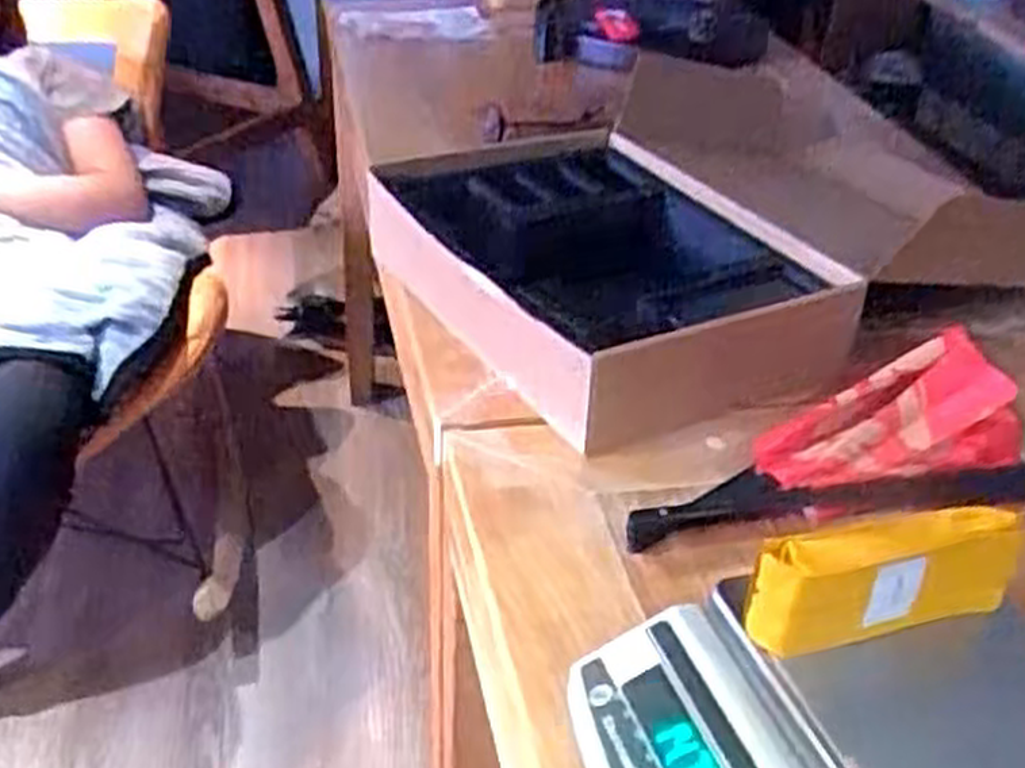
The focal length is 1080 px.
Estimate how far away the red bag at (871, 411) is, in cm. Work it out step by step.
Endpoints: (783, 487), (998, 367)
Actual size ≈ 17.2 cm
Size in the image = √((998 − 783)² + (487 − 367)²) = 246 px
Depth = focal length × actual size ÷ size in the image = 1080 × 17.2 ÷ 246 = 75.5 cm
